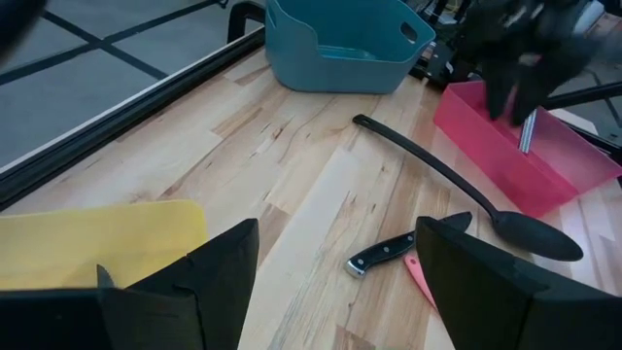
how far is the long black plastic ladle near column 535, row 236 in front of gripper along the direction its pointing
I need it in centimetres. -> 24.5 centimetres.
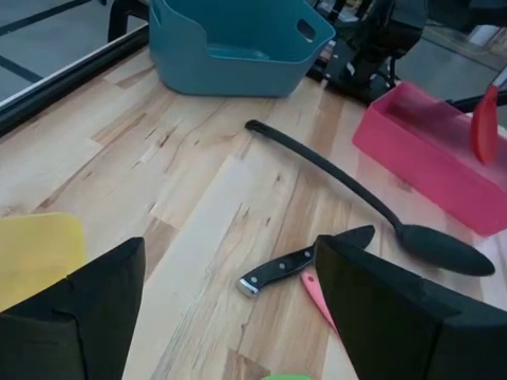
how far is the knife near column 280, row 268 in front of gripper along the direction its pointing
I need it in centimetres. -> 20.1 centimetres.
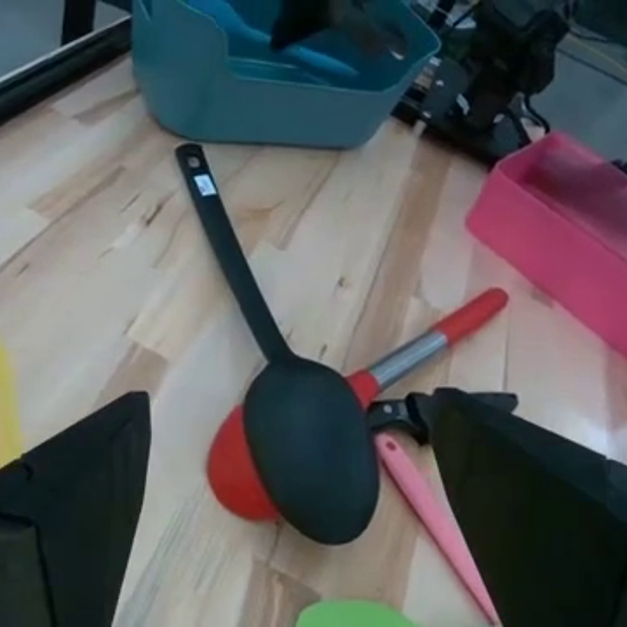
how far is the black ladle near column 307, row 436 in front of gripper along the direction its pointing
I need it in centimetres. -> 15.8 centimetres.
